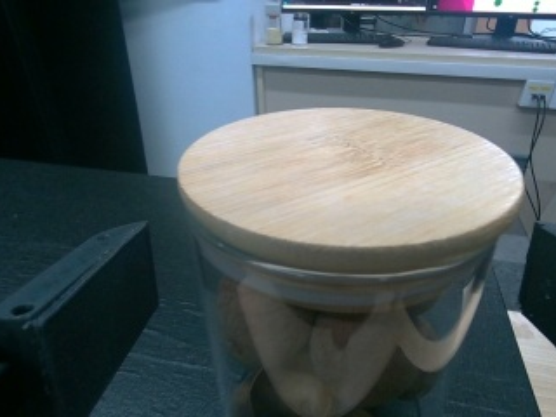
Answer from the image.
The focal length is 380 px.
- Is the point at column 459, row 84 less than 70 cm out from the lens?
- no
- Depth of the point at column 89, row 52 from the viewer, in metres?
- 1.369 m
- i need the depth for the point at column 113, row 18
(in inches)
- 52.1 in
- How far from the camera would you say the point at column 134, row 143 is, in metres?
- 1.543 m
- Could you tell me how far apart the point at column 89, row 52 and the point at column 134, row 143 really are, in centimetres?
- 34.9 cm
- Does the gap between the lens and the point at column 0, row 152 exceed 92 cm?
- yes
